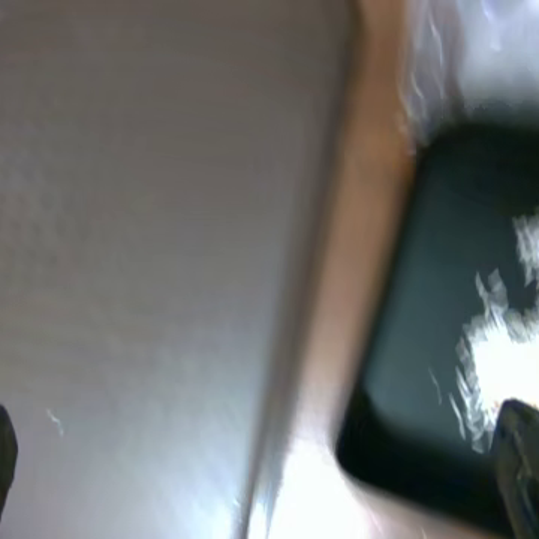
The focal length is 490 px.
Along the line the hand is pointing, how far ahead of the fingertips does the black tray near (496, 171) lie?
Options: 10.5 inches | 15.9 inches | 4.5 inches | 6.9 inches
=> 6.9 inches
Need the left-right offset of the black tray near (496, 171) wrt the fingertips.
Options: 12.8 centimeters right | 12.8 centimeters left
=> 12.8 centimeters right
